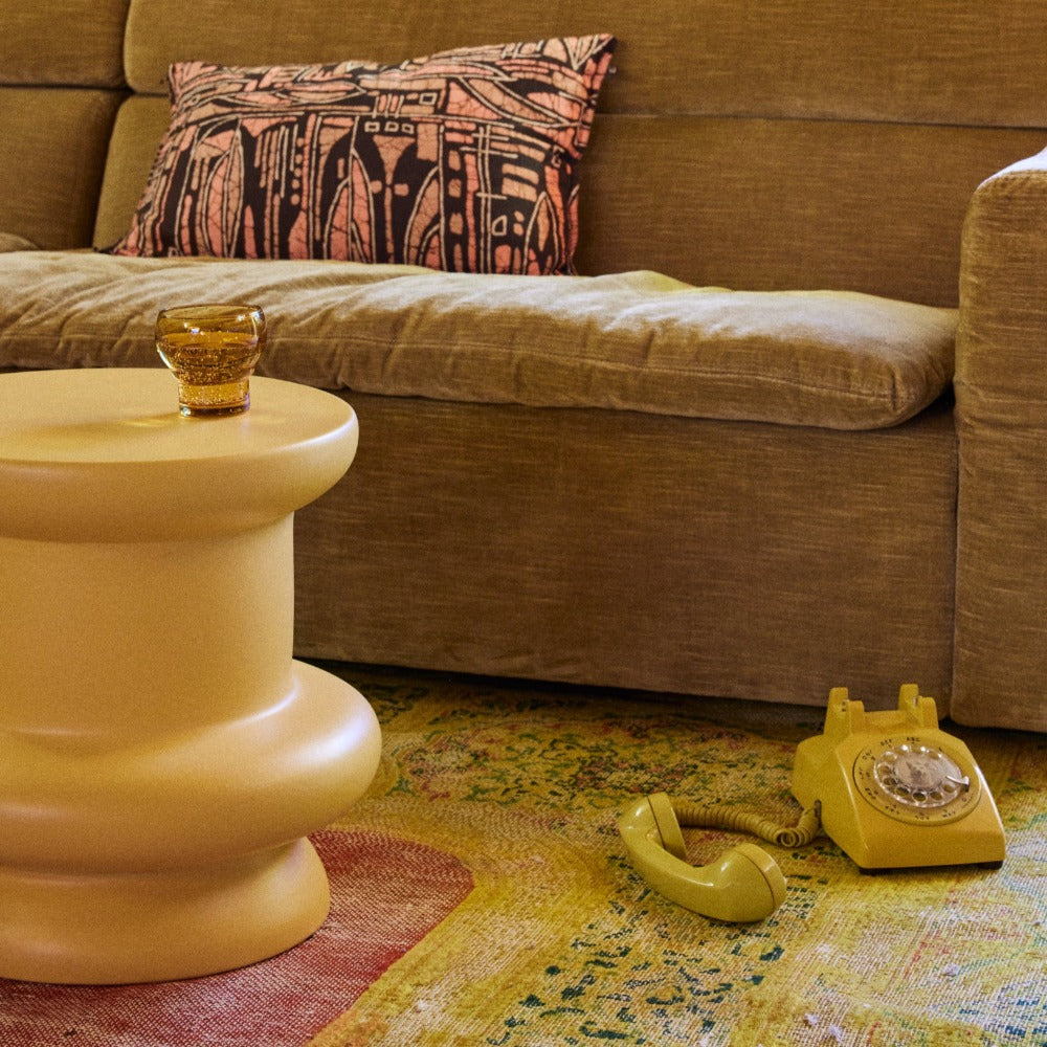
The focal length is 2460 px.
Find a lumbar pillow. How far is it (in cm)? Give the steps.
Position in the image: (377, 160)
Opposite edges: (147, 185), (586, 139)
Span in the image = sqrt((586 - 147)^2 + (185 - 139)^2) = 441 px
Physical span: about 60.7 cm
Depth = focal length * physical span / span in the image = 2460 * 60.7 / 441 = 338.6 cm
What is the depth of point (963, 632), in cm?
263.5
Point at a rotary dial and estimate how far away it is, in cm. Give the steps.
Position in the image: (914, 780)
Opposite edges: (854, 762), (976, 799)
Span in the image = sqrt((976 - 854)^2 + (799 - 762)^2) = 127 px
Physical span: about 12.4 cm
Depth = focal length * physical span / span in the image = 2460 * 12.4 / 127 = 240.2 cm
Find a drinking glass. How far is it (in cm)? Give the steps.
Position in the image: (212, 355)
Opposite edges: (206, 305), (217, 415)
Span in the image = sqrt((217 - 206)^2 + (415 - 305)^2) = 111 px
Physical span: about 9.9 cm
Depth = focal length * physical span / span in the image = 2460 * 9.9 / 111 = 219.4 cm
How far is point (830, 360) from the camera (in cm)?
261.6
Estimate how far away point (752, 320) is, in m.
2.705
